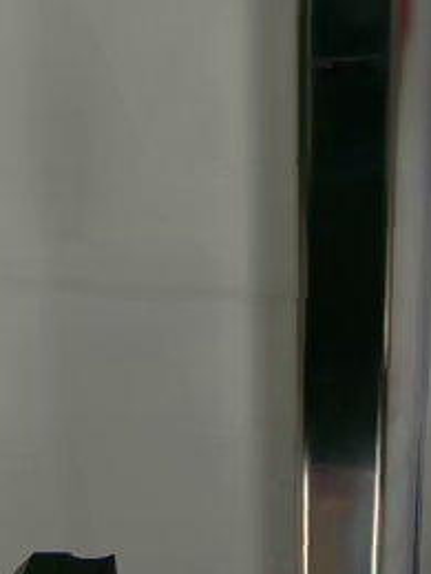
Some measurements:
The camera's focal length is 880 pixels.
Say which is nearer to the lens: the point at <374, 1> or the point at <107, 462>. -> The point at <374, 1>.
Out of the point at <67, 458> and the point at <301, 219>, which is closer in? -> The point at <301, 219>.
The point at <348, 87> is how far from the camera? (Unit: centimeters) -> 9.6 centimetres.
Say the depth of the point at <288, 508>. (Unit: centimeters) -> 15.9 centimetres.
